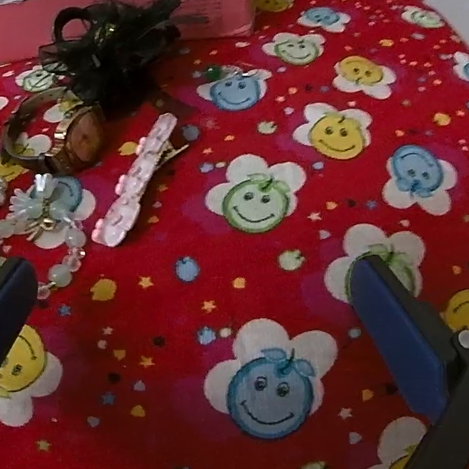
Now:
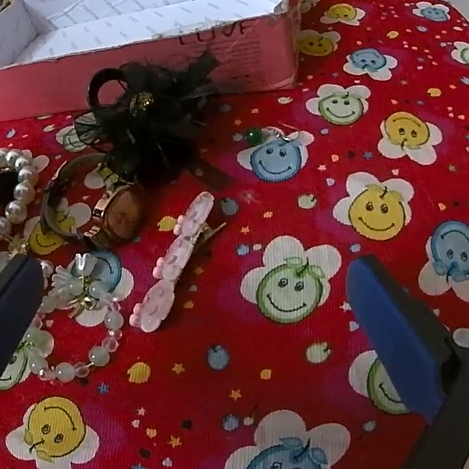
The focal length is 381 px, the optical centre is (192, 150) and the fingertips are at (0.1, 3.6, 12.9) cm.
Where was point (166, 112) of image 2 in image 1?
[131, 39]
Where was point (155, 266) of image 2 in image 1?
[117, 184]
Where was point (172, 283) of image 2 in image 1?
[136, 195]
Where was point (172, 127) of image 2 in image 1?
[137, 53]
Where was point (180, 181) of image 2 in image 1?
[141, 112]
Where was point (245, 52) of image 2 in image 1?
out of view
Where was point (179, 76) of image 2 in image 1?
[144, 12]
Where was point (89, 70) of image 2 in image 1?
[54, 9]
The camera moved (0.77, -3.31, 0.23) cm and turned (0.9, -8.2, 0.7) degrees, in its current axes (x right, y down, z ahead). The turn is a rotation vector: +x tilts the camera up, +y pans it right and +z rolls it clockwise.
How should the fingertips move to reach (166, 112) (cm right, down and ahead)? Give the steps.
In image 1: (131, 39)
Lens distortion: small
Without the rotation = (131, 39) rotated by (-0.9, 8.2, -0.7) degrees = (185, 47)
Disparity in y = 47 - 112 = -65 px
Pixels from centre = 47 - 150 = -103 px
Depth = (focal length * move down - pixels from centre * move ahead) / disparity = (381 * (-3.31) - (-103) * 0.23) / (-65) = (-1261.11 - (-23.69)) / (-65) = -1237.42 / (-65) = 19.0 cm
Right of the camera = (x - centre x) * depth / focal length = (166 - 192) * 19.0 / 381 = -1.3 cm
Down from the camera = (y - centre y) * depth / focal length = (112 - 150) * 19.0 / 381 = -1.9 cm
Offset = (right, down, depth) - fingertips = (-1.3, -1.9, 19.0) - (0.1, 3.6, 12.9) = (-1.4, -5.5, 6.1) cm
Would closing now pinch that exact spot? no
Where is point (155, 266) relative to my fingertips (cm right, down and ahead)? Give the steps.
In image 1: (117, 184)
Lens distortion: small
Without the rotation = (117, 184) rotated by (-0.9, 8.2, -0.7) degrees = (173, 190)
Disparity in y = 190 - 266 = -76 px
Pixels from centre = 190 - 150 = 40 px
Depth = (focal length * move down - pixels from centre * move ahead) / disparity = (381 * (-3.31) - 40 * 0.23) / (-76) = (-1261.11 - 9.2) / (-76) = -1270.31 / (-76) = 16.7 cm
Right of the camera: about -1.7 cm
Down from the camera: about 5.3 cm
Offset = (right, down, depth) - fingertips = (-1.7, 5.3, 16.7) - (0.1, 3.6, 12.9) = (-1.8, 1.7, 3.8) cm
Would closing now pinch that exact spot? no
